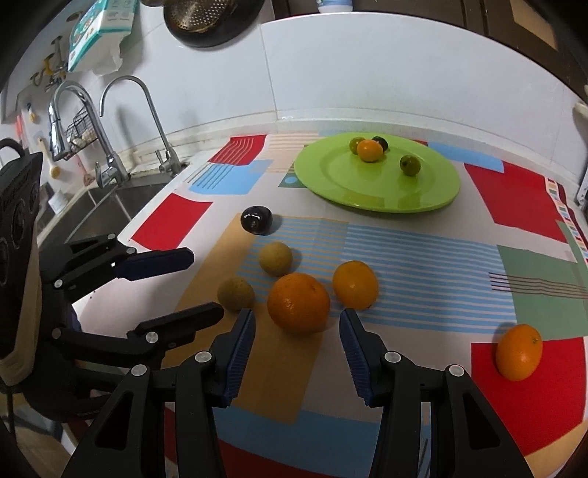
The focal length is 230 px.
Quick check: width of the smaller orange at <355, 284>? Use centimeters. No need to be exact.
3 cm, roughly.
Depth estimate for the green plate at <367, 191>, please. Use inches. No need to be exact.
Maybe 10 in.
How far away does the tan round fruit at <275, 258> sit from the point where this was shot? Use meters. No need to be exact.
Around 0.17 m.
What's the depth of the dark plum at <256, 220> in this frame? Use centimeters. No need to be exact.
Maybe 21 cm.
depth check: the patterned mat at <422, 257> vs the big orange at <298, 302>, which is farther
The patterned mat is more distant.
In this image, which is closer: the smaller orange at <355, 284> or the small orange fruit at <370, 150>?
The smaller orange is in front.
